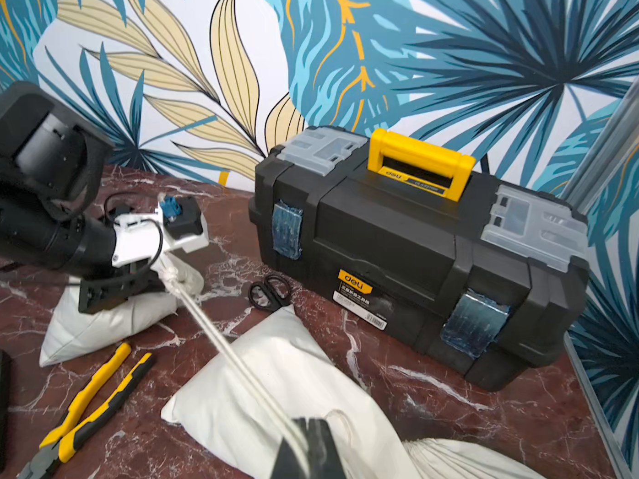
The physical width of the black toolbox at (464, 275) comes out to 23.6 cm.
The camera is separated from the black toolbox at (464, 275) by 32.3 cm.
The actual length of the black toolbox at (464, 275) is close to 39.3 cm.
